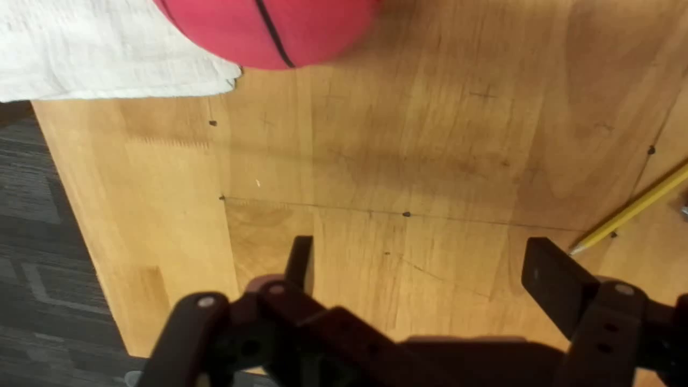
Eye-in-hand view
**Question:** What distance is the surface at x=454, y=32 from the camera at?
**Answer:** About 24.1 centimeters from the camera.

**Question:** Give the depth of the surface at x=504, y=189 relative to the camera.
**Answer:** 28.8 centimeters or so.

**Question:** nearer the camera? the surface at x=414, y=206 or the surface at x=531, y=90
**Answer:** The surface at x=531, y=90, by the look of it.

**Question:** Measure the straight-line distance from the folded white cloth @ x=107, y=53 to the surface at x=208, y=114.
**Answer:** Just about 7.5 centimeters.

